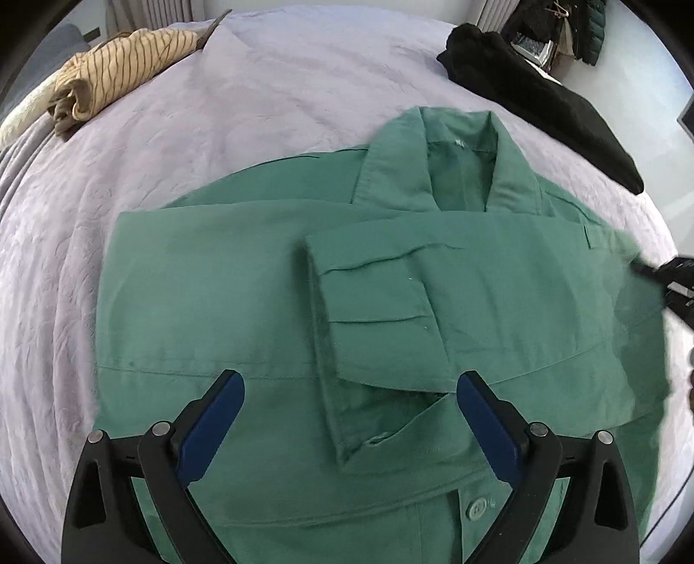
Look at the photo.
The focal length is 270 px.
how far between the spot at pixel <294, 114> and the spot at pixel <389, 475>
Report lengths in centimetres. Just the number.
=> 31
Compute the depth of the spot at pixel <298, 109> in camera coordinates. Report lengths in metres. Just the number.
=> 0.23
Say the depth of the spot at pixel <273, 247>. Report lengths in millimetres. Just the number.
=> 169
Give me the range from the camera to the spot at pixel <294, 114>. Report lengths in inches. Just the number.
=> 9
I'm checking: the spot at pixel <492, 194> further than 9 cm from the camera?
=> Yes
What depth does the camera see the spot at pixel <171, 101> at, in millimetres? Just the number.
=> 238
